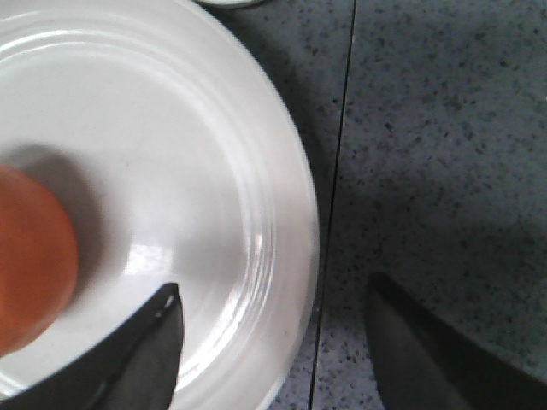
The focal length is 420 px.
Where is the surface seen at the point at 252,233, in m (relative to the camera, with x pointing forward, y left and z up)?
(0.172, 0.008, -0.016)

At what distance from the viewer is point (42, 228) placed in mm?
145

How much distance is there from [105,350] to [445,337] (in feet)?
0.212

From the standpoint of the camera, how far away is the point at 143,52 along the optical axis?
6.79 inches

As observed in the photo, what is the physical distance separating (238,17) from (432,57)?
0.081 meters

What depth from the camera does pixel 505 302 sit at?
169 mm

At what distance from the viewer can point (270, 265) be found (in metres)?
0.167

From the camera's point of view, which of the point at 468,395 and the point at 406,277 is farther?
the point at 406,277

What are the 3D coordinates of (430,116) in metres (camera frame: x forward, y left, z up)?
(0.170, -0.064, 0.032)

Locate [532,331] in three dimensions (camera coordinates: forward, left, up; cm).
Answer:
(16.9, -10.4, -5.4)

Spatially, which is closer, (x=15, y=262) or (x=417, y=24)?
(x=15, y=262)

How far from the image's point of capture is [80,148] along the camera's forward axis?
0.591ft

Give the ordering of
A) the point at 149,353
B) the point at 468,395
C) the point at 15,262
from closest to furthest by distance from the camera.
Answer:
1. the point at 468,395
2. the point at 149,353
3. the point at 15,262

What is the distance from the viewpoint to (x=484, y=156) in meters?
0.169

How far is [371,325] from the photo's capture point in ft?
0.353

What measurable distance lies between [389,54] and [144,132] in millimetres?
105

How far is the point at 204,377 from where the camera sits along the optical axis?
0.171 meters

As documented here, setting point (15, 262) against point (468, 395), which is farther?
point (15, 262)

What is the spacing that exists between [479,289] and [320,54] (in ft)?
0.376

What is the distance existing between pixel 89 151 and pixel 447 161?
148 mm

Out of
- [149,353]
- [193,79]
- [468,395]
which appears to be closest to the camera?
[468,395]

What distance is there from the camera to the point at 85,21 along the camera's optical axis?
0.171 metres

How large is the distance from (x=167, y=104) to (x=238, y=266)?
74mm
